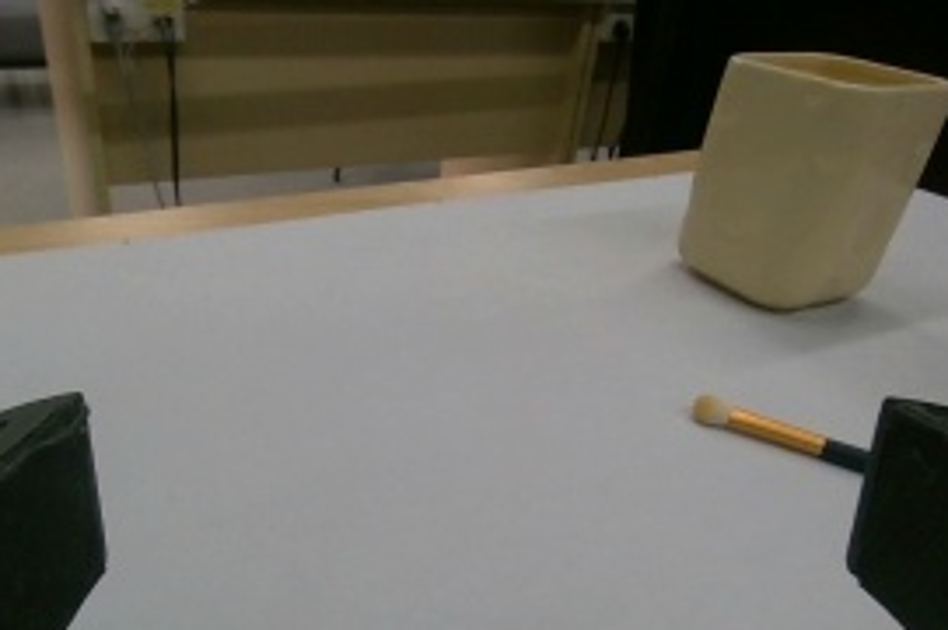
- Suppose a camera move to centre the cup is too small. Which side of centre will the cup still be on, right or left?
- right
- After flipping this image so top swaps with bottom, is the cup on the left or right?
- right
